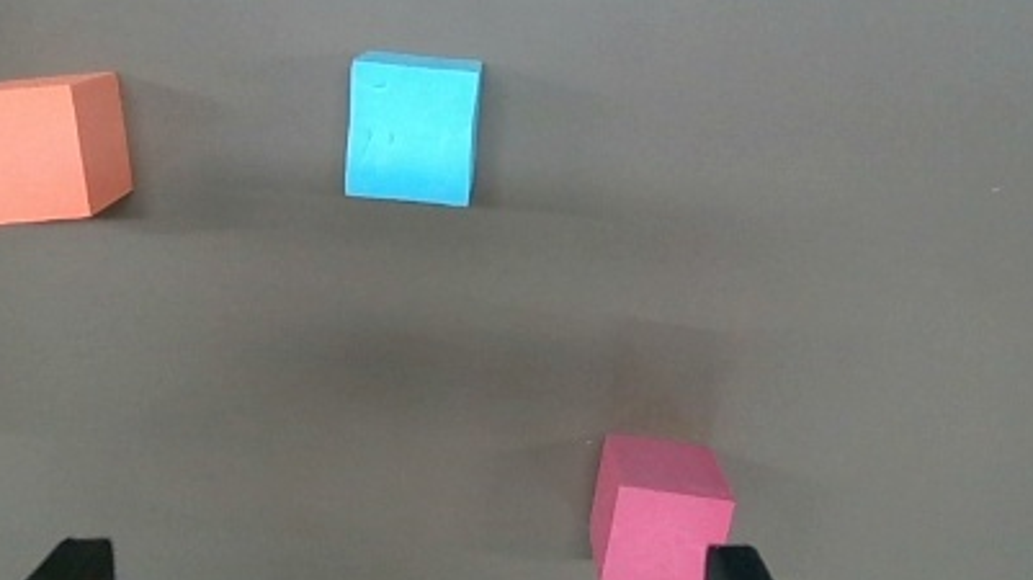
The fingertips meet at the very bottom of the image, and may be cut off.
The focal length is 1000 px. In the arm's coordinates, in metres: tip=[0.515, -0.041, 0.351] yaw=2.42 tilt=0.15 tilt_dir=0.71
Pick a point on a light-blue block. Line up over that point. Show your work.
Light-blue block: pixel (413, 106)
Spot straight below the gripper: (466, 174)
Gap right in the image ≈ -0.024 m
Gap up in the image ≈ 0.031 m
Image right, in the arm's axes = (cos(yaw), sin(yaw)) = (cos(2.42), sin(2.42)) = (-0.751, 0.661)
Image up, in the arm's axes = (-sin(yaw), cos(yaw)) = (-0.661, -0.751)
Move = gap right × image right + gap up × image up = -0.024 × (-0.751, 0.661) + 0.031 × (-0.661, -0.751) = (-0.002, -0.039) m
New position = tip + move = (0.515, -0.041) + (-0.002, -0.039) = (0.513, -0.080) m
Distance to move = √((-0.002)² + (-0.039)²) = 0.039 m
Lined up to begin with (within 0.02 m)? 0.039 ≥ 0.02, so no
